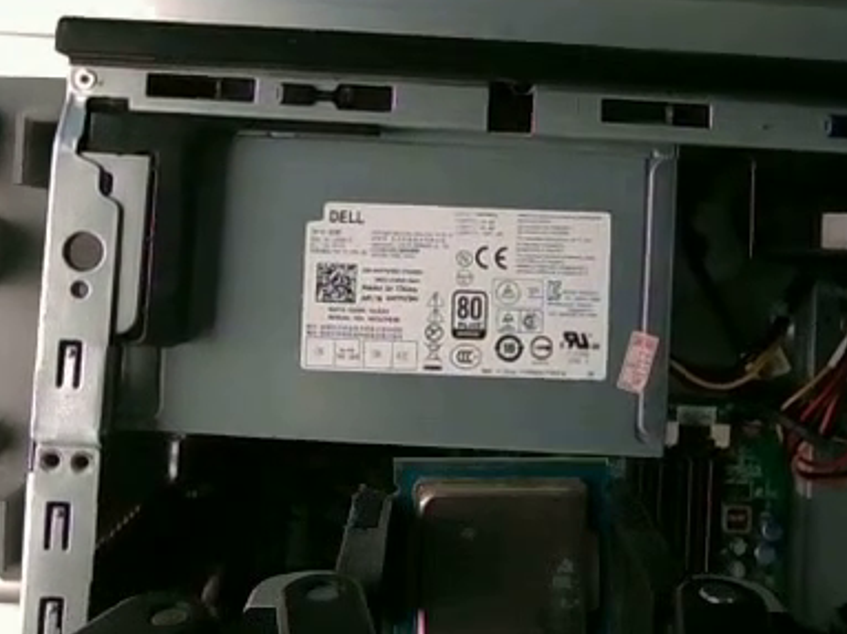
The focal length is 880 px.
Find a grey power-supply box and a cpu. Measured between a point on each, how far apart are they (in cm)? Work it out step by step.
Grey power-supply box: pixel (438, 294), depth ≈ 22.2 cm
Cpu: pixel (498, 564), depth ≈ 15.1 cm
Difference in the image plane ≈ 4.0 cm
Depth difference = 22.2 − 15.1 = 7.1 cm
Straight-line distance = √(difference in the image plane² + depth difference²) = √(4.0² + 7.1²) = 8.1 cm
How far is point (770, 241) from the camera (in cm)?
22.7
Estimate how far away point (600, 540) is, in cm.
15.0
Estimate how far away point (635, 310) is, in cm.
22.3
